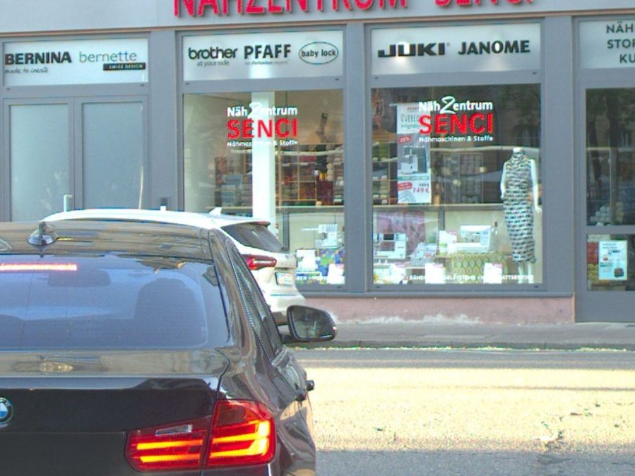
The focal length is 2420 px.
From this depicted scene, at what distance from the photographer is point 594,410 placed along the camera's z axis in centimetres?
1571

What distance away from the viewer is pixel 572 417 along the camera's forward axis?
1519 cm

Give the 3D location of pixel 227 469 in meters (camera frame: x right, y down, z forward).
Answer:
(-0.25, 0.64, 6.78)

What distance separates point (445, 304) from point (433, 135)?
219cm

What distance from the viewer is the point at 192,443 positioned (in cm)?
679

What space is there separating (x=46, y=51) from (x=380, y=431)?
16432mm

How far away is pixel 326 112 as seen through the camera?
106 feet

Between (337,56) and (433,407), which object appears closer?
(433,407)

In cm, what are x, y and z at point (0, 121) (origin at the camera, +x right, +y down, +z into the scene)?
(-396, -145, 3011)

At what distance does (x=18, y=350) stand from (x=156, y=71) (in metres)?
23.0

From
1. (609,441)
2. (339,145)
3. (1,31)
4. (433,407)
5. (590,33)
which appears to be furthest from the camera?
(339,145)

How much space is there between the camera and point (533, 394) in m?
16.9

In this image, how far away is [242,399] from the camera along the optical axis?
22.7 feet

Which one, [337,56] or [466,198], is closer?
[337,56]

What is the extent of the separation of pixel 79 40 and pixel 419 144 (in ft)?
14.6

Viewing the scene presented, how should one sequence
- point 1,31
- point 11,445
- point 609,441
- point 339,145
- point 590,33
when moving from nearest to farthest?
point 11,445 < point 609,441 < point 590,33 < point 1,31 < point 339,145

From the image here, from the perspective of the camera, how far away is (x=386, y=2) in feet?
93.5

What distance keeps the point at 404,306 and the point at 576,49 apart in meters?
3.60

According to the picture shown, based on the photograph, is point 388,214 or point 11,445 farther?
point 388,214

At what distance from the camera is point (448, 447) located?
44.7ft

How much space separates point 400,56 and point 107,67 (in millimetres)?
3771

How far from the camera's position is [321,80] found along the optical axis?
28894mm

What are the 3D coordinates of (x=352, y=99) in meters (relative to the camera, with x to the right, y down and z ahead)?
(0.48, -1.83, 32.29)
